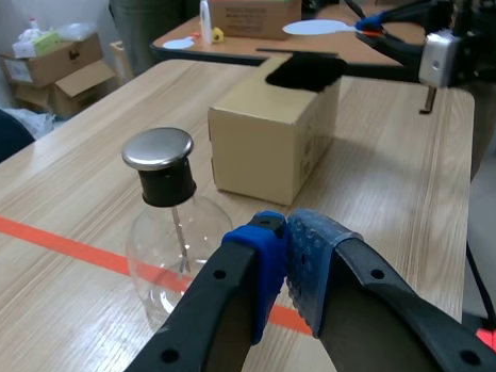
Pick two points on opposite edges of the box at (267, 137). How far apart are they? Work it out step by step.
Physical span ~ 12.6 cm
Edge pixels: (253, 197), (280, 87)
Span in pixels = sqrt((280 - 253)**2 + (197 - 87)**2) = 113 px
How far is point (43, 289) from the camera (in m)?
0.393
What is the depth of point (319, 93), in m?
0.463
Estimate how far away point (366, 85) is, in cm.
72.1
